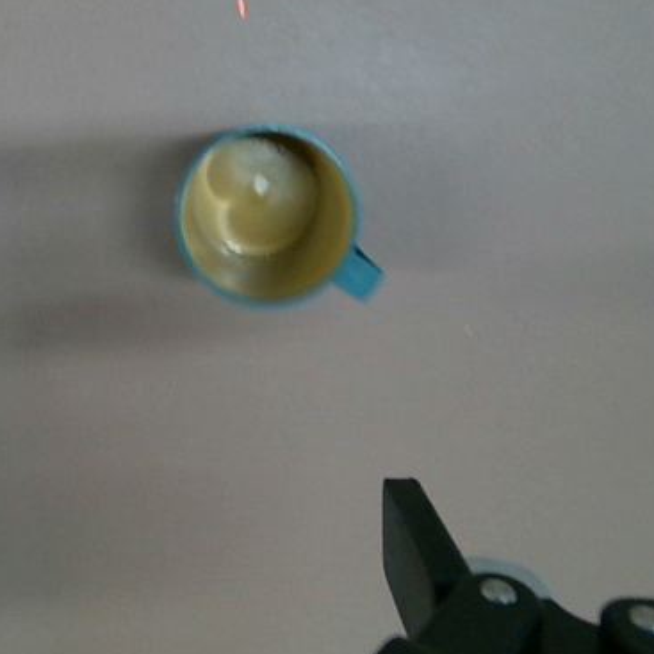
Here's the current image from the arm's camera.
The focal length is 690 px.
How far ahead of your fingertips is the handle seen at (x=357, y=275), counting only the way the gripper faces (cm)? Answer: It's 18.2 cm.
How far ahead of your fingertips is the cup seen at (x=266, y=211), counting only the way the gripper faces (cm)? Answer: It's 23.6 cm.
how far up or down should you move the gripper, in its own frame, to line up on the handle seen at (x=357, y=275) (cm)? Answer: You'd move 2.2 cm up.
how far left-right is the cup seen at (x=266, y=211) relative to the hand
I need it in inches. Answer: 1.4 in to the right, more or less.
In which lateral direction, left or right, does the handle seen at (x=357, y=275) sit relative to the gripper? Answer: My answer: right.
